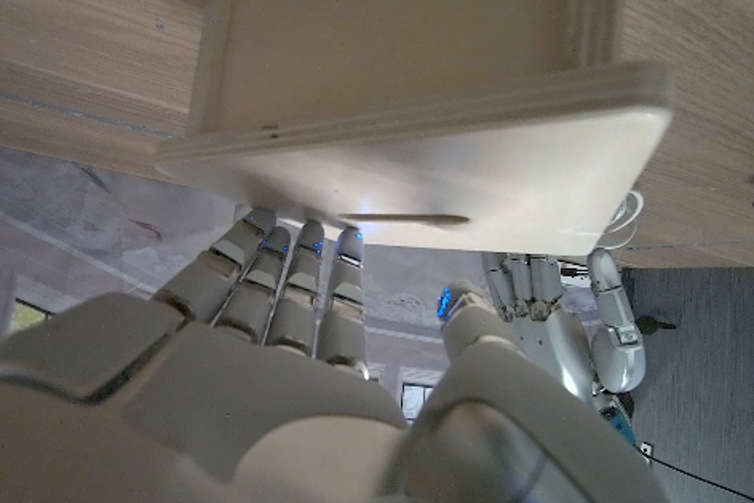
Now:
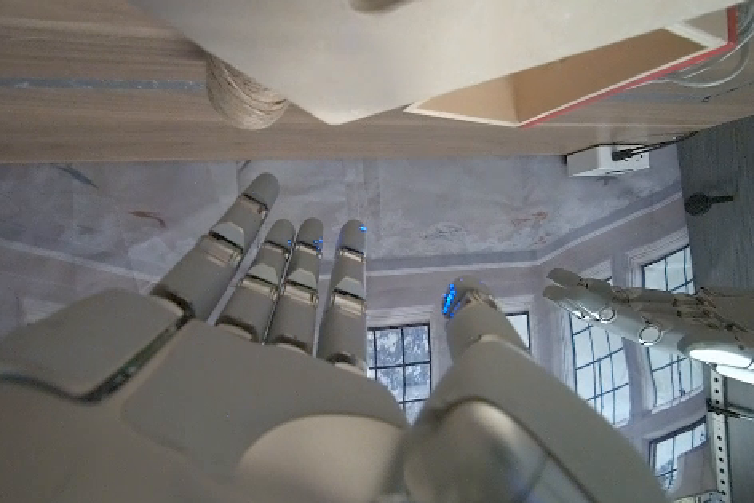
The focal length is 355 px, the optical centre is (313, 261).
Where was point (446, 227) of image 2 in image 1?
[409, 298]
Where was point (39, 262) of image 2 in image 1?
[39, 245]
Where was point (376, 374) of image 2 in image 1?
hidden
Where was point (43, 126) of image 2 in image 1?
[80, 140]
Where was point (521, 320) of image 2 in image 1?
hidden
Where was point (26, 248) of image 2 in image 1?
[31, 230]
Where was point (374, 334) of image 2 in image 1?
hidden
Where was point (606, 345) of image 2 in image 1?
hidden
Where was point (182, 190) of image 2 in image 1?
[184, 212]
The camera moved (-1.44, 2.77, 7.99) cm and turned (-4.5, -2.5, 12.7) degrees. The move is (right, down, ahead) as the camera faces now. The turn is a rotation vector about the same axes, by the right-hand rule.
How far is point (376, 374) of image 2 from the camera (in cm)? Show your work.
Match in image 1: hidden, so can't triangulate
Depth ~ 71.9 cm
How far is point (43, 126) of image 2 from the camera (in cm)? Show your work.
Match in image 1: (80, 140)
Lens distortion: small, but non-square pixels can throw off triangulation
Depth ~ 44.6 cm
